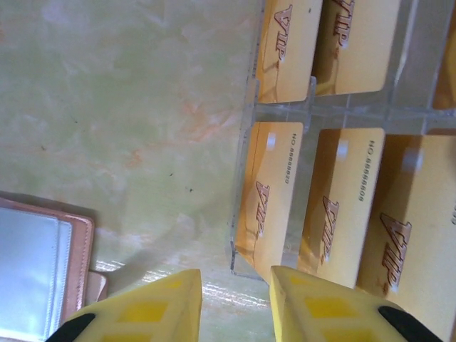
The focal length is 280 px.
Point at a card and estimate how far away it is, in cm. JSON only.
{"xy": [274, 147], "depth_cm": 15.0}
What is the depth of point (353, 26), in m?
0.12
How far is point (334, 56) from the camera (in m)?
0.13
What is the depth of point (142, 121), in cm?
18.5
